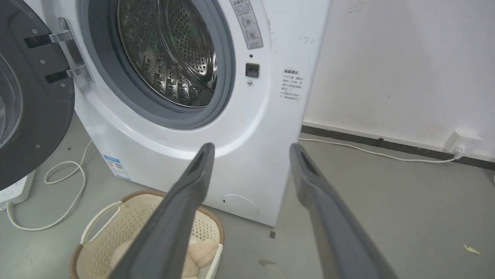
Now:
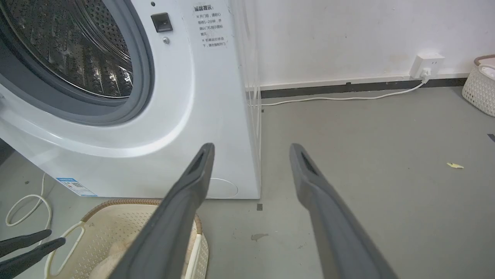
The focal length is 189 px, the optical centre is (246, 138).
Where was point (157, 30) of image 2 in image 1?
[246, 74]
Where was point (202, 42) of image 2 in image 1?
[280, 94]
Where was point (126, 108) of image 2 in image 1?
[193, 120]
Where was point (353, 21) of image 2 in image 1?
[399, 85]
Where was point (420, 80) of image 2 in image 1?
[452, 155]
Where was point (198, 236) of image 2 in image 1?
[221, 246]
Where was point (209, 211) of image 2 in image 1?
[227, 225]
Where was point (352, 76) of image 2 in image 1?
[385, 134]
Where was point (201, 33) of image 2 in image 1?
[282, 87]
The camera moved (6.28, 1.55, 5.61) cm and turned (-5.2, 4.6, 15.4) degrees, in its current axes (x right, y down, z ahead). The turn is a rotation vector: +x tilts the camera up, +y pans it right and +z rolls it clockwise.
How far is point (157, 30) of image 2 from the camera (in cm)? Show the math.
Same point in image 1: (246, 74)
Lens distortion: small
With the camera's turn undone = (246, 74) rotated by (5.2, -4.6, -15.4) degrees = (211, 58)
Parallax in x = 211 - 157 = 54 px
Pixels from centre = 211 - 246 = -35 px
Depth = (focal length · move right - pixels from centre · move ahead) / parallax = (189 · 6.28 - (-35) · 5.61) / 54 = (1186.92 - (-196.35)) / 54 = 1383.27 / 54 = 25.6 cm
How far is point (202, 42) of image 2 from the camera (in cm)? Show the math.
Same point in image 1: (280, 94)
Lens distortion: small
With the camera's turn undone = (280, 94) rotated by (5.2, -4.6, -15.4) degrees = (250, 70)
Parallax in x = 250 - 202 = 48 px
Pixels from centre = 250 - 246 = 4 px
Depth = (focal length · move right - pixels from centre · move ahead) / parallax = (189 · 6.28 - 4 · 5.61) / 48 = (1186.92 - 22.44) / 48 = 1164.48 / 48 = 24.3 cm
